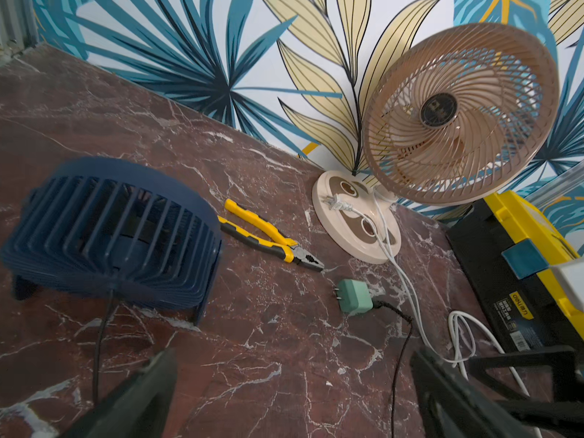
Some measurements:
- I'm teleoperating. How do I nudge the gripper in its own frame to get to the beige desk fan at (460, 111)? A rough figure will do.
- Estimate: 23 cm right, 6 cm up and 29 cm forward.
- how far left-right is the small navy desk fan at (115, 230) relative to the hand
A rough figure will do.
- About 11 cm left, I think.
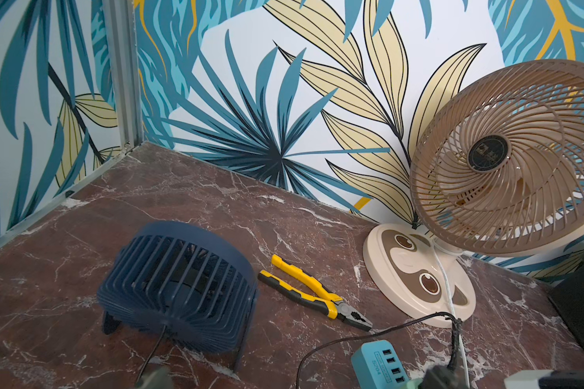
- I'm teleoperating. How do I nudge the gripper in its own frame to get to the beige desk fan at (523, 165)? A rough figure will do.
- Estimate: 28 cm right, 1 cm up and 26 cm forward.
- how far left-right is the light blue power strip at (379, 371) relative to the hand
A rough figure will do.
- About 10 cm right, I think.
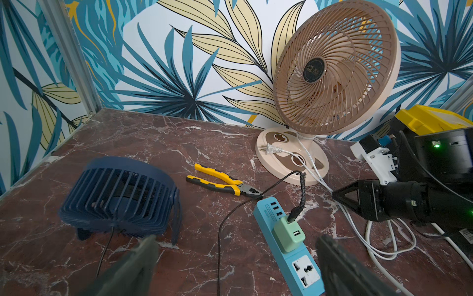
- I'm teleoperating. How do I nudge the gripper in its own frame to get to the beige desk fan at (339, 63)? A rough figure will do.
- Estimate: 20 cm right, 8 cm up and 29 cm forward.
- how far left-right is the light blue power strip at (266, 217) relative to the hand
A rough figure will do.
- About 6 cm right, I think.
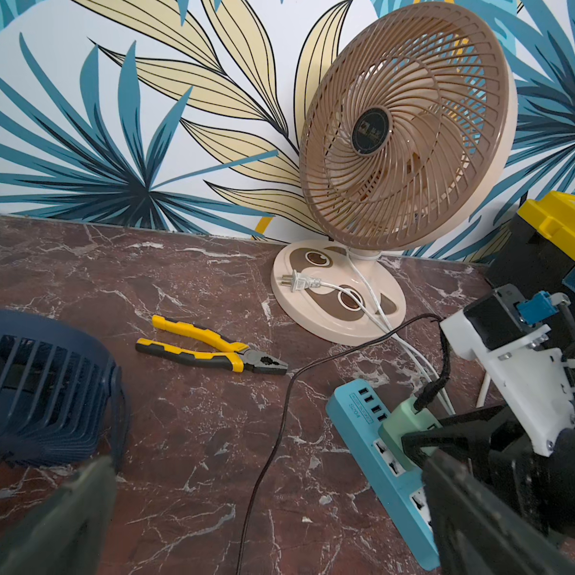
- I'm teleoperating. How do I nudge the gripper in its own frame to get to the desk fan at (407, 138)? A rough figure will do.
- Estimate: 15 cm right, 6 cm up and 30 cm forward.
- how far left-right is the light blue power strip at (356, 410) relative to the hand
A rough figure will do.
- About 9 cm right, I think.
